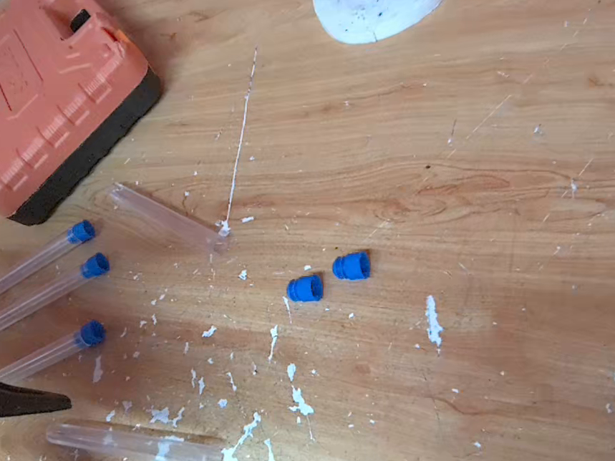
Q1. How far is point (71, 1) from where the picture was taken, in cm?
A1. Point (71, 1) sits 55.8 cm from the camera.

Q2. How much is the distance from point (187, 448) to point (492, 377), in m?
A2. The 3D distance between point (187, 448) and point (492, 377) comes to 0.191 m.

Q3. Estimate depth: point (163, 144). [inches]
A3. Point (163, 144) appears at a camera distance of 17.8 in.

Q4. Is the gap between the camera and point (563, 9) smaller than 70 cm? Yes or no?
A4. Yes.

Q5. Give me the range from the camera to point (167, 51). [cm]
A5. Seen from the camera, point (167, 51) lies at a depth of 51.7 cm.

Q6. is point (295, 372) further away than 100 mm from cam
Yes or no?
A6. Yes.

